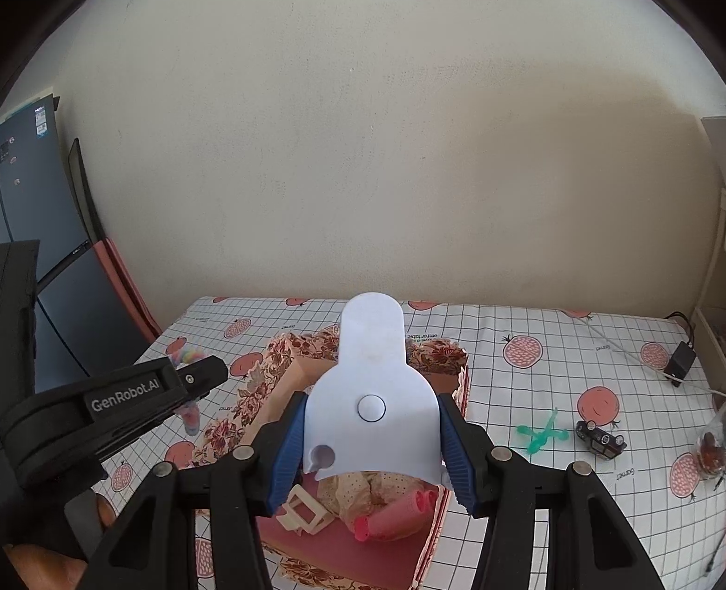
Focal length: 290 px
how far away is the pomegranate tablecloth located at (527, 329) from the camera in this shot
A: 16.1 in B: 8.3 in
A
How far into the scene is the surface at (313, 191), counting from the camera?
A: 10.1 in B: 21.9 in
B
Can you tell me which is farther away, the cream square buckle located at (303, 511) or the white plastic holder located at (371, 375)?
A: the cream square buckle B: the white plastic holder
A
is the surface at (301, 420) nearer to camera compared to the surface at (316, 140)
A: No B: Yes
B
